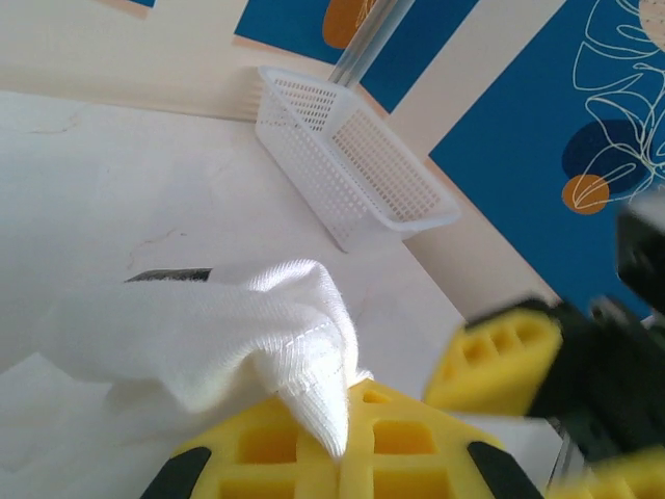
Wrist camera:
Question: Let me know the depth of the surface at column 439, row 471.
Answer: I'd say 0.058 metres.

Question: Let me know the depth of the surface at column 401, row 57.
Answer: I'd say 0.750 metres.

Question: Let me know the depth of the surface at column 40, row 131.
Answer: I'd say 0.432 metres.

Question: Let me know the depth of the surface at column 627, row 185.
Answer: I'd say 0.576 metres.

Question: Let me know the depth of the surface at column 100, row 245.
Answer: I'd say 0.384 metres.

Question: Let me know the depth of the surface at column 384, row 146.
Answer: I'd say 0.776 metres.

